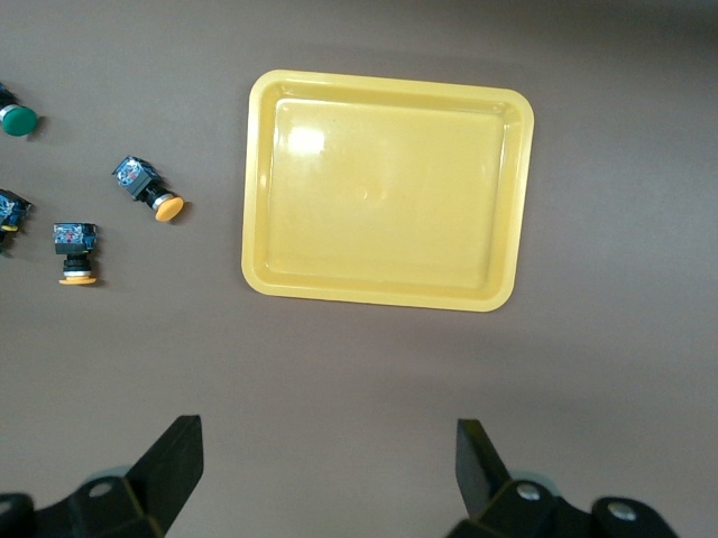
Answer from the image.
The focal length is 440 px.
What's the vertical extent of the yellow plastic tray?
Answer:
approx. 0.9 inches
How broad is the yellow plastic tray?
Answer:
approx. 13.2 inches
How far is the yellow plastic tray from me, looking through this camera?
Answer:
approx. 21.3 inches
